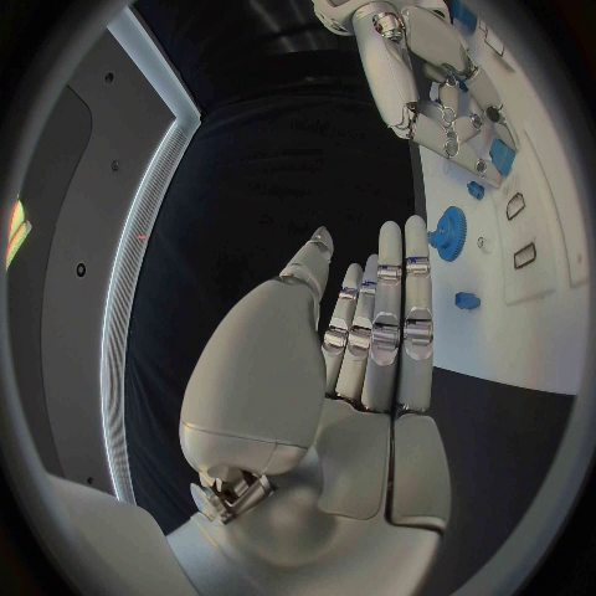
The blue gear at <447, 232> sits 16.3 cm from the camera.
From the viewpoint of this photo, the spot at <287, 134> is 77.2 cm away.
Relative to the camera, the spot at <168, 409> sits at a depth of 75.3 cm.
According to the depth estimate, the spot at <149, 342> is 87.0 cm from the camera.
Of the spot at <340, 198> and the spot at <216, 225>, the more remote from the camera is the spot at <216, 225>.
